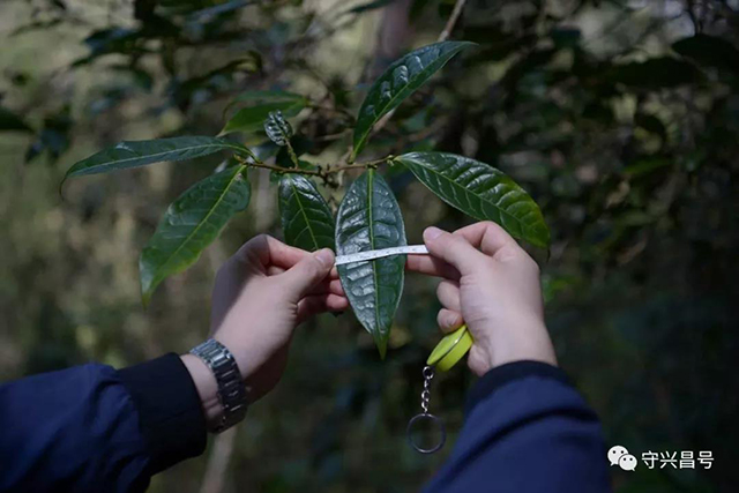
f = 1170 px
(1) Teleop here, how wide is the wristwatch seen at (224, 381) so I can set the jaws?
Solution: 1.9 cm
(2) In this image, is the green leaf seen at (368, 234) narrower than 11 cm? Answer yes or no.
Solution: Yes
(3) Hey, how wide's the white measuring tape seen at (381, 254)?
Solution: 0.6 cm
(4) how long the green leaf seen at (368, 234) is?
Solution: 13.4 cm
